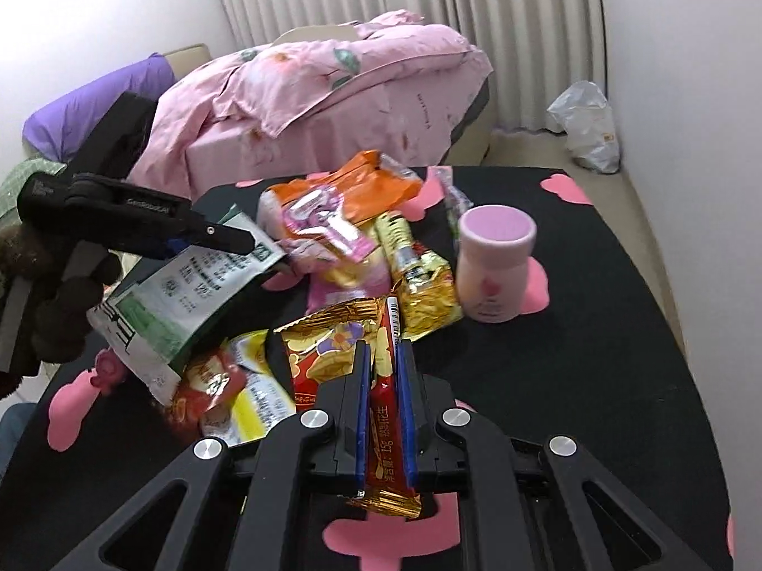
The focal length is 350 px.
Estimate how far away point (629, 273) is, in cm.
24.2
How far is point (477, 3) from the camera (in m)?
1.54
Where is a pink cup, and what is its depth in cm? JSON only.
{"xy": [498, 237], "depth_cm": 19.8}
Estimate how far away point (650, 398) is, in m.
0.15
